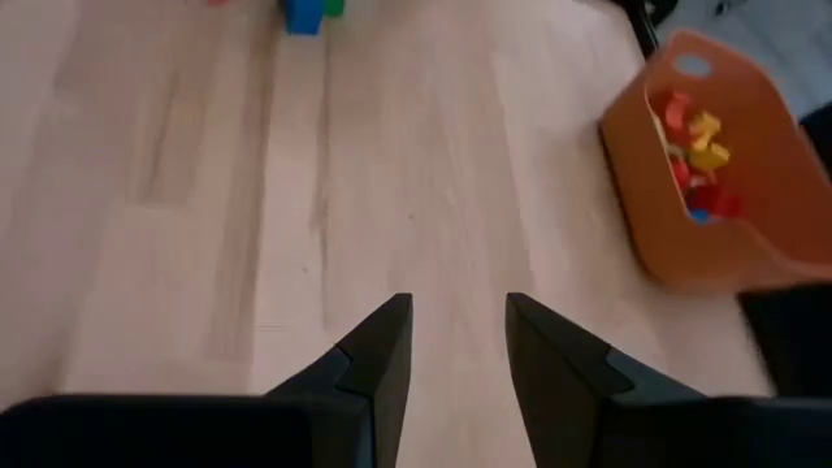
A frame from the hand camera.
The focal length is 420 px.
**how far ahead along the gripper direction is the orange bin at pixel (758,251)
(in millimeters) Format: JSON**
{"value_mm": 223}

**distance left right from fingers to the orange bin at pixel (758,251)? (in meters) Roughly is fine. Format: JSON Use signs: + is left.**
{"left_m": -0.27}

